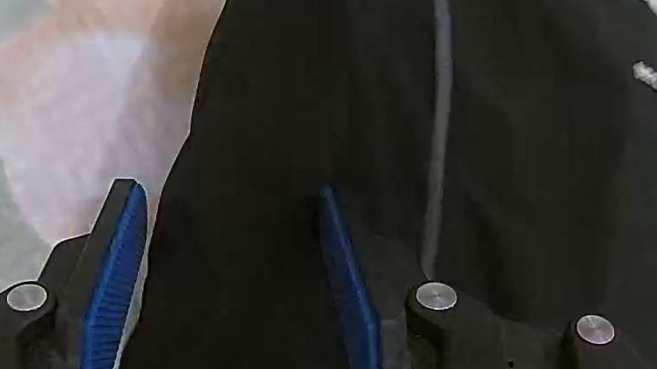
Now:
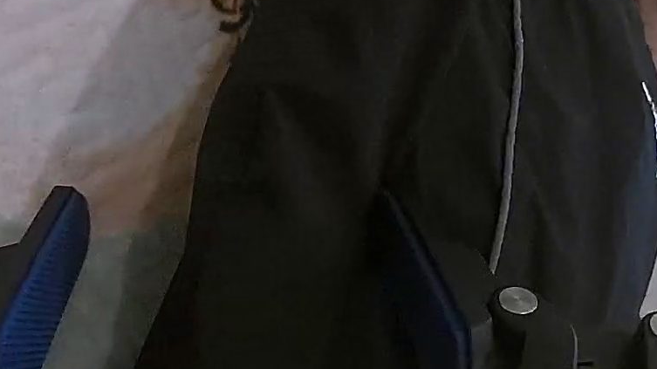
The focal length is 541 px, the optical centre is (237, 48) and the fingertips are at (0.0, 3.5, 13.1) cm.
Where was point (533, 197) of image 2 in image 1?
[469, 198]
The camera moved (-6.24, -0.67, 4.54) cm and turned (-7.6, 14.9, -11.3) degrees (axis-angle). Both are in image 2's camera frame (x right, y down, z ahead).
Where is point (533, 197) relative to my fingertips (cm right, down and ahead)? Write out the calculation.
Match in image 1: (469, 198)
Lens distortion: too large to triangulate
Depth ≈ 14.1 cm
Right of the camera ≈ 8.9 cm
Down from the camera ≈ 4.5 cm
Offset = (right, down, depth) − fingertips = (8.9, 4.5, 14.1) − (0.0, 3.5, 13.1) = (8.9, 1.0, 1.0) cm
Would the fingertips close on that exact spot? no
